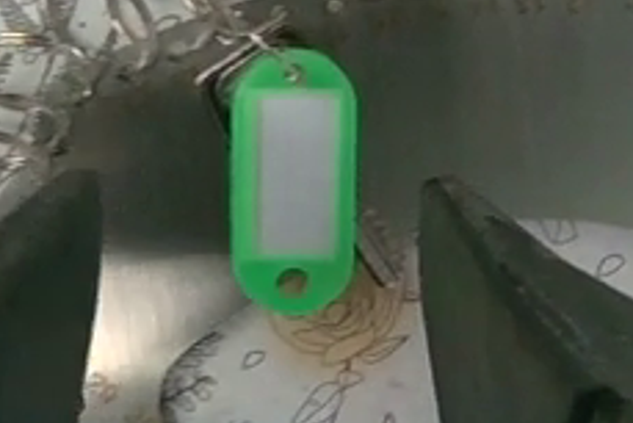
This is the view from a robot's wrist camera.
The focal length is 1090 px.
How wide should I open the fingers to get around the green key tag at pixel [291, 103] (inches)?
about 0.9 in
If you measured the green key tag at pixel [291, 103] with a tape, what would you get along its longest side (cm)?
about 4.8 cm
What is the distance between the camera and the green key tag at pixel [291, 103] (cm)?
about 19.2 cm
